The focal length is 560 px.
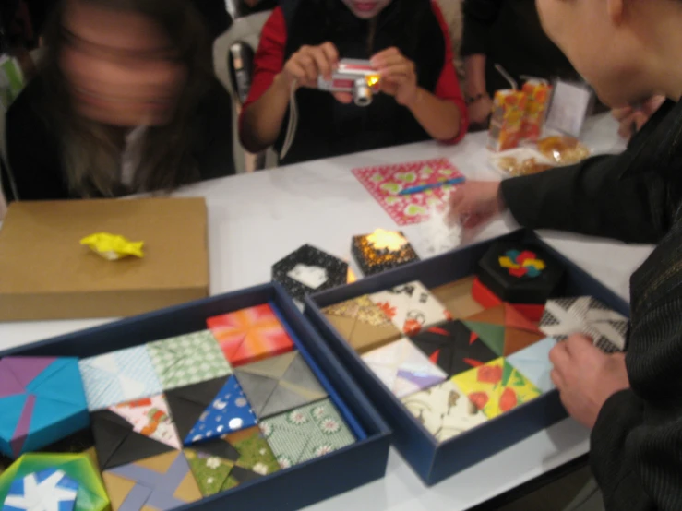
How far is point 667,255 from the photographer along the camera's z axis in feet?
1.64

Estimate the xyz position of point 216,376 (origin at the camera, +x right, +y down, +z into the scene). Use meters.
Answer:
(-0.17, 0.17, 0.78)

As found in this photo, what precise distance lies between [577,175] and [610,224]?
4.2 inches

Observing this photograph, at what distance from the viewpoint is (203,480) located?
66 centimetres

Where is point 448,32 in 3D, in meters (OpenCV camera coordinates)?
(0.29, -0.60, 1.51)

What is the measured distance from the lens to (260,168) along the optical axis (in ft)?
5.78

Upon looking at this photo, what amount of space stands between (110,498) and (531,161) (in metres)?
1.10

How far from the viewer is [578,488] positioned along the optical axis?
1.41 m

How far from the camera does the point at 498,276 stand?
3.04 feet

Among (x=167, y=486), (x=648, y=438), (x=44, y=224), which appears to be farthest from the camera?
(x=44, y=224)

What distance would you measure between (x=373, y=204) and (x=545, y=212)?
35cm

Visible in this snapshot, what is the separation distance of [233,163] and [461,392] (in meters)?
0.93

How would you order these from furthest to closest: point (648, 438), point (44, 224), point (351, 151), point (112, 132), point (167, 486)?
point (351, 151) > point (112, 132) > point (44, 224) > point (167, 486) > point (648, 438)

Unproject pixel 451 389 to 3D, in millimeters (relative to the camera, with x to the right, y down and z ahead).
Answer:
(154, 187, 775)

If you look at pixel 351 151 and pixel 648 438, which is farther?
pixel 351 151

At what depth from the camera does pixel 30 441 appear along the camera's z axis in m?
0.67

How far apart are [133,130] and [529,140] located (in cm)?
96

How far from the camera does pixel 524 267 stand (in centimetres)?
95

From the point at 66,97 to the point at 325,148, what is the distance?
645 millimetres

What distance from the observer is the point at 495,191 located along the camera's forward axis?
1102 mm

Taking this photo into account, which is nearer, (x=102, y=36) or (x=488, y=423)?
(x=488, y=423)

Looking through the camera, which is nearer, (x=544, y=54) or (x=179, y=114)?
(x=179, y=114)

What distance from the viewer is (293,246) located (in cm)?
106
